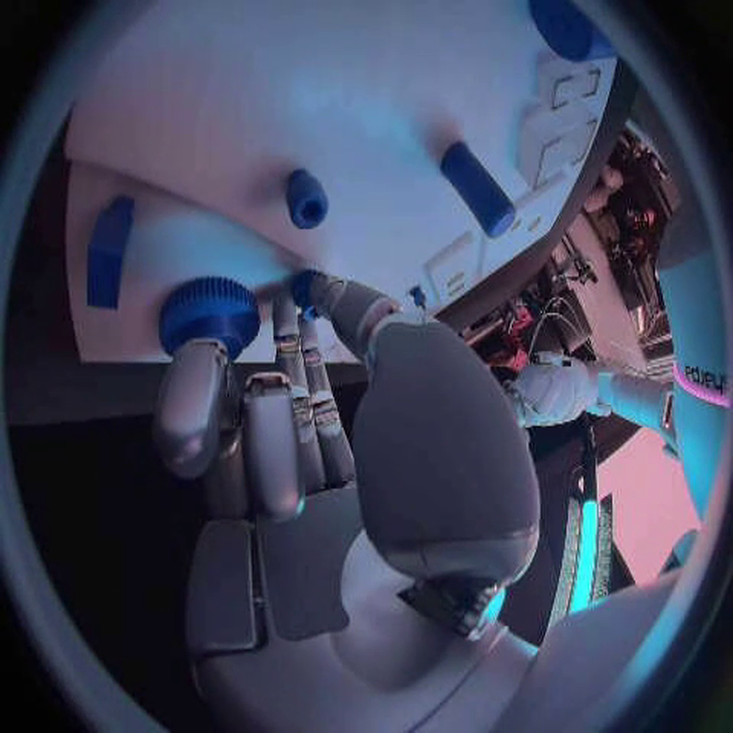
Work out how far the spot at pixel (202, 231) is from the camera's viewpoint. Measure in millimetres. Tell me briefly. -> The depth is 64 mm.
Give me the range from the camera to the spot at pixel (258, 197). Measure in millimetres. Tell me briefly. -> Close to 63 mm.
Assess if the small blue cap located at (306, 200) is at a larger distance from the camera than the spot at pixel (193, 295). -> No.
